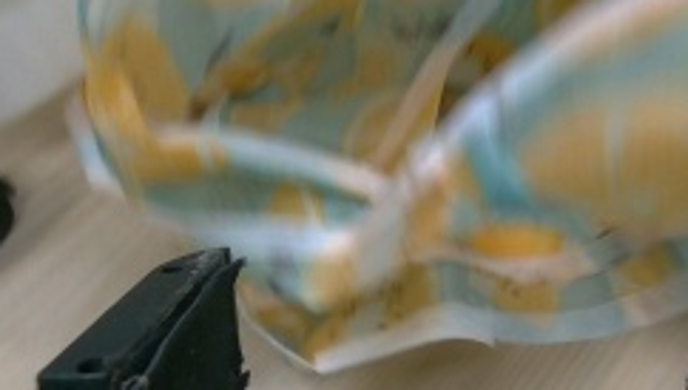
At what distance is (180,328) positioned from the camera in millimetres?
80

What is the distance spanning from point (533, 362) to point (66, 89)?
5.95 inches

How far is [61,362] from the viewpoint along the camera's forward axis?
0.069 m

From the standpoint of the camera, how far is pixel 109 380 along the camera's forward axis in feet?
0.216

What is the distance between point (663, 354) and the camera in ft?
0.534

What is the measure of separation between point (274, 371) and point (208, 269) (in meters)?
0.091

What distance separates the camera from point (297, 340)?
15.5 centimetres

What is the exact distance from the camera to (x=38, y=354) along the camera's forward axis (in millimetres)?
189

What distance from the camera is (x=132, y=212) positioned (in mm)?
214

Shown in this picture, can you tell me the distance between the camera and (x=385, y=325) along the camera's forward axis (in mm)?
151

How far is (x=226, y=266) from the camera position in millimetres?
98

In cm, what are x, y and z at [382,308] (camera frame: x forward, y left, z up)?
(14.8, -1.0, -2.8)

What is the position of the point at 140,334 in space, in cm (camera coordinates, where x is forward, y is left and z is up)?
(7.4, 2.3, -1.6)

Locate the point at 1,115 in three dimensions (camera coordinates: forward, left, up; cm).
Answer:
(17.4, 8.9, 2.0)
